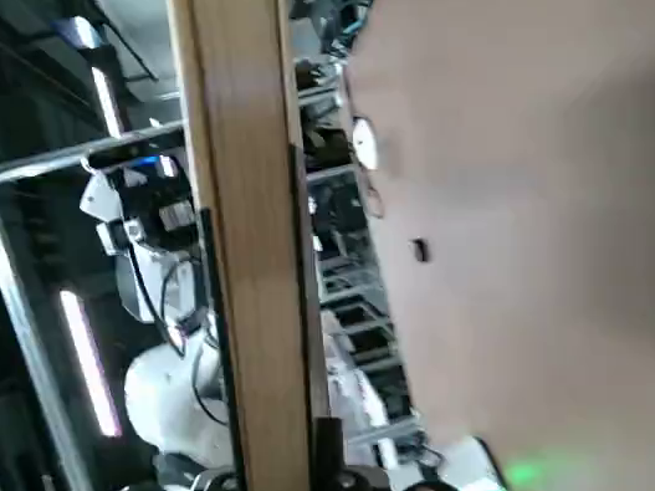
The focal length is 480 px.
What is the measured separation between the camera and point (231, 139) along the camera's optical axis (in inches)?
3.21

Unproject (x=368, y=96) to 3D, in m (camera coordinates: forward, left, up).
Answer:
(1.247, -0.105, 0.380)

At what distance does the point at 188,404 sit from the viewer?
76.6cm

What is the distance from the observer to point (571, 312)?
1.856 feet

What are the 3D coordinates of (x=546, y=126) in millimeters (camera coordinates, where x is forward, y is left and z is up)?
(530, -240, 131)

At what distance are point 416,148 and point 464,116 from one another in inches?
9.87

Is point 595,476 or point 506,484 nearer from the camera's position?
point 595,476

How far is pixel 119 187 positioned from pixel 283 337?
51.9 cm

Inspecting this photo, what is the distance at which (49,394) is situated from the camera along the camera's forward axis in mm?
1493

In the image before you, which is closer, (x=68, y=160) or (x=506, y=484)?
(x=506, y=484)

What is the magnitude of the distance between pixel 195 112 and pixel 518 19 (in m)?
0.559

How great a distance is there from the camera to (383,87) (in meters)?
1.102

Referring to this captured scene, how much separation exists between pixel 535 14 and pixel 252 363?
542 millimetres

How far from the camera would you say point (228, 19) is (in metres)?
0.078

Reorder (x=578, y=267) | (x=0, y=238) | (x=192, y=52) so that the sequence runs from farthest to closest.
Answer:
(x=0, y=238) → (x=578, y=267) → (x=192, y=52)

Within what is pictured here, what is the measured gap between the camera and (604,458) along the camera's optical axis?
1.839 ft

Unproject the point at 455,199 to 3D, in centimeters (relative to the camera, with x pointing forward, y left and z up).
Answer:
(84.0, -22.3, 7.9)

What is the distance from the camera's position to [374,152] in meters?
1.291

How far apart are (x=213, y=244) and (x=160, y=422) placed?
79.1 centimetres

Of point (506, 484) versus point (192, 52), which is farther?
point (506, 484)

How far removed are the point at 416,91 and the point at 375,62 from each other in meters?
0.253

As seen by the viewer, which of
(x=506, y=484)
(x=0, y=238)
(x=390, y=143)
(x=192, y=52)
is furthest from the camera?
(x=0, y=238)

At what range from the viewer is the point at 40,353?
1.499 meters
